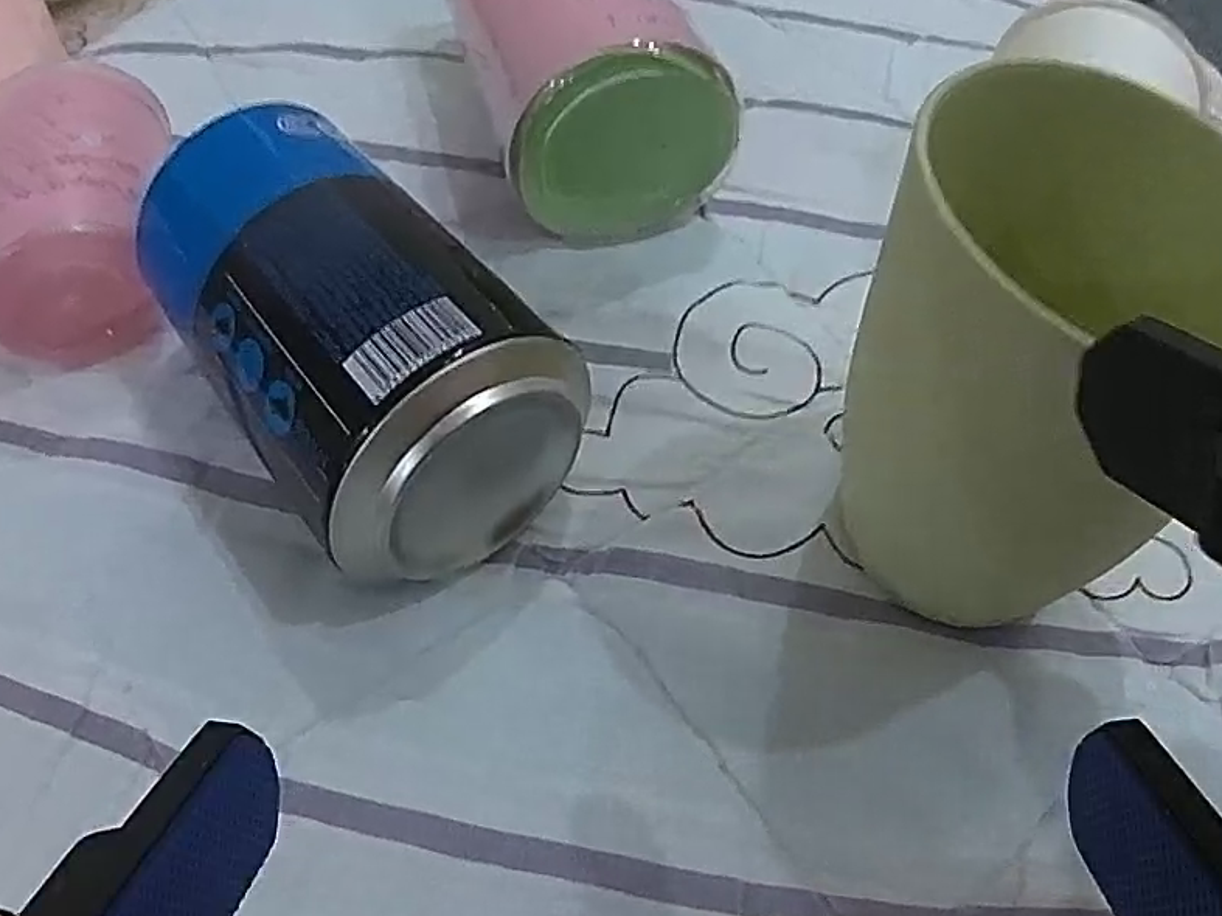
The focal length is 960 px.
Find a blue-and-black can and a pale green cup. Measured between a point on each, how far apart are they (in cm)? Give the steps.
Blue-and-black can: pixel (381, 368), depth ≈ 16.3 cm
Pale green cup: pixel (1062, 207), depth ≈ 17.5 cm
Offset in the image plane ≈ 13.4 cm
Depth offset = 17.5 - 16.3 = 1.2 cm
Distance = sqrt(offset in the image plane^2 + depth offset^2) = sqrt(13.4^2 + 1.2^2) = 13.5 cm
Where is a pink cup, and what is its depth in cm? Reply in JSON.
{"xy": [62, 151], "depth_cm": 20.8}
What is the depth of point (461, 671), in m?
0.190
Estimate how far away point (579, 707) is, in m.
0.186
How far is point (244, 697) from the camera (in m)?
0.182
